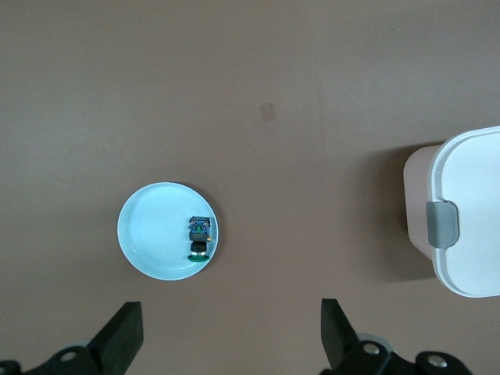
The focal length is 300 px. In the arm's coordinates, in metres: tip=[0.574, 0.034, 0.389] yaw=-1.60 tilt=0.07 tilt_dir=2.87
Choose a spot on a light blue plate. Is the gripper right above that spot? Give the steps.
Light blue plate: at (155, 215)
Where the gripper would land: (250, 191)
Offset right in the image ~ -0.178 m
Offset up in the image ~ -0.039 m
Image right, in the arm's axes = (cos(yaw), sin(yaw)) = (cos(-1.60), sin(-1.60)) = (-0.029, -1.000)
Image up, in the arm's axes = (-sin(yaw), cos(yaw)) = (1.000, -0.029)
Move = offset right * image right + offset up * image up = -0.178 * (-0.029, -1.000) + (-0.039) * (1.000, -0.029) = (-0.034, 0.179) m
Target = tip + move = (0.574, 0.034) + (-0.034, 0.179) = (0.540, 0.213) m
Distance to move = sqrt((-0.034)**2 + 0.179**2) = 0.182 m
Lined up (within 0.02 m)? 0.182 >= 0.02, so no
